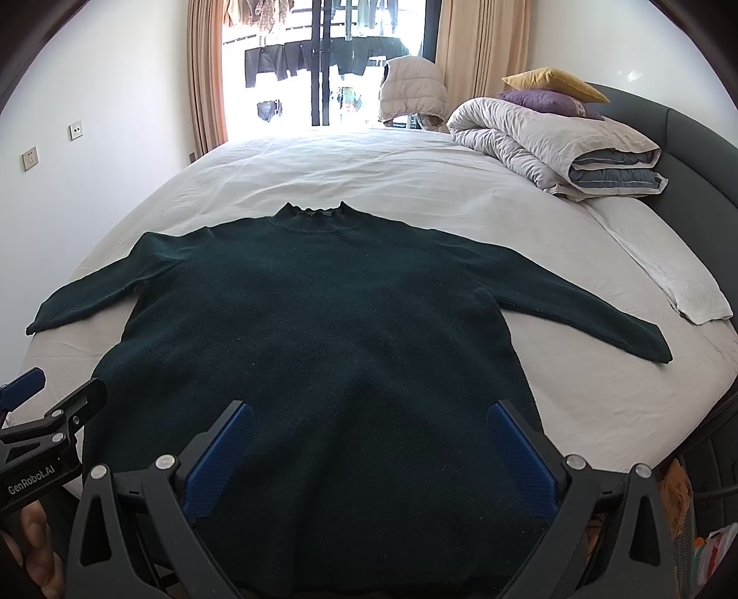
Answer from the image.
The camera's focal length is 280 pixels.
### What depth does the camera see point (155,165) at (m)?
1.28 m.

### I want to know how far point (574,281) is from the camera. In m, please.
0.40 m.

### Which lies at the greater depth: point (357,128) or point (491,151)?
Point (357,128).

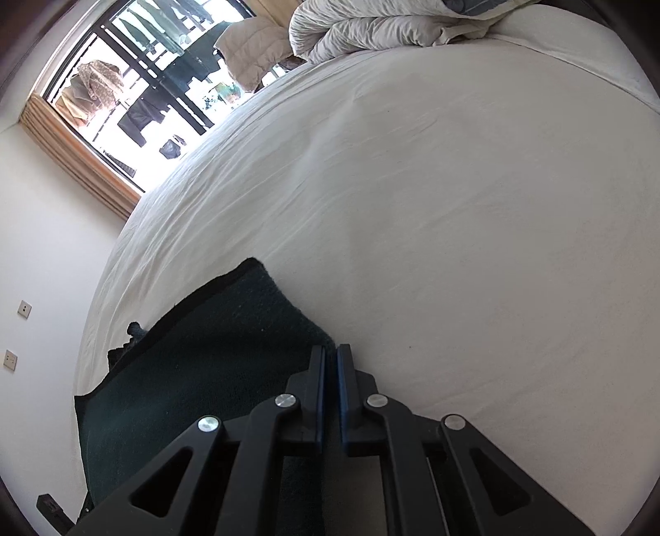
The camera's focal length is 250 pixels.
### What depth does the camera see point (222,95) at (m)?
2.24 m.

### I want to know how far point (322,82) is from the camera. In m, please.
0.44 m.

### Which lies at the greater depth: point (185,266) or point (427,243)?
Point (185,266).

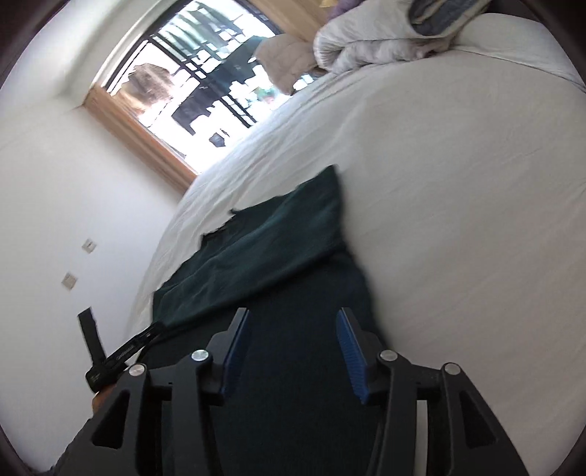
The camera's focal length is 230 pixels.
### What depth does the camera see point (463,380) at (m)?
0.05 m.

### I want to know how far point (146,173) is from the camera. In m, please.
1.98 m.

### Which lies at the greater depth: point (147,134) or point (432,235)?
Point (147,134).

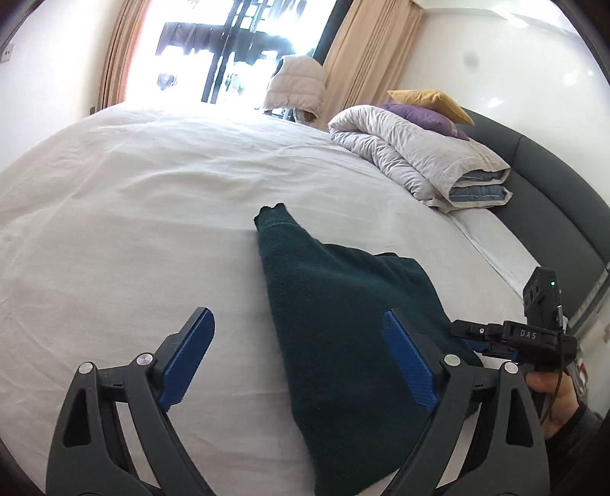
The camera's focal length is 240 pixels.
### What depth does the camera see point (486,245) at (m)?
0.71 m.

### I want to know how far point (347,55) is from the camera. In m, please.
2.05 m.

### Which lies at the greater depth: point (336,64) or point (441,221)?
Point (336,64).

